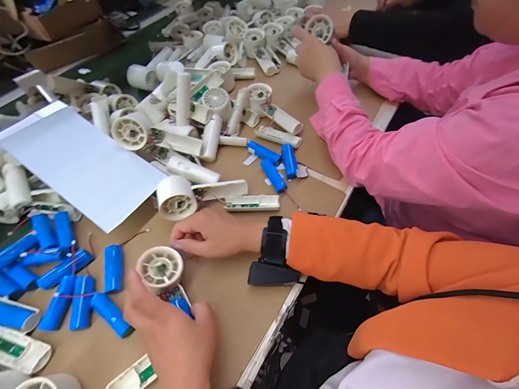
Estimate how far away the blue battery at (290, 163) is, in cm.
49.9
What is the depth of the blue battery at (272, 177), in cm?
48.3
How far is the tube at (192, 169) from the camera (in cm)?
47.0
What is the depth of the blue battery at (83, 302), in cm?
37.2
